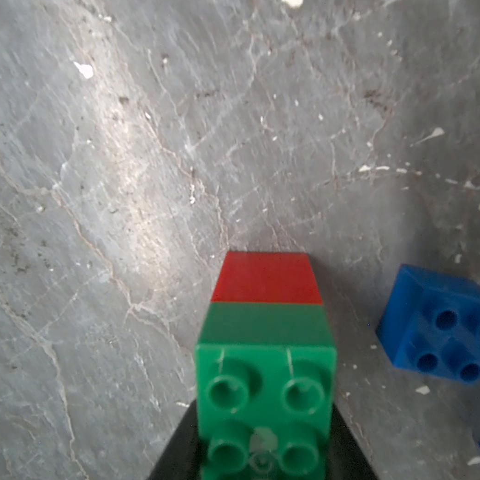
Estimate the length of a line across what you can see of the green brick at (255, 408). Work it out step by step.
Physical size ≈ 2.9 cm
Edges: (197, 408), (331, 408)
Size in pixels = 331 - 197 = 134 px
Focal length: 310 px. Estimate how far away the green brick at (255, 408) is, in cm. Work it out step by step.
Depth = focal length * physical size / size in pixels = 310 * 2.9 / 134 = 6.7 cm
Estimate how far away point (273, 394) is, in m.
0.068
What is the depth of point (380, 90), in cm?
10.6
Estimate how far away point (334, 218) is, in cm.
11.9
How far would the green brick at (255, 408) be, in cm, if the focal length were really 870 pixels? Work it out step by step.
Depth = focal length * physical size / size in pixels = 870 * 2.9 / 134 = 18.8 cm
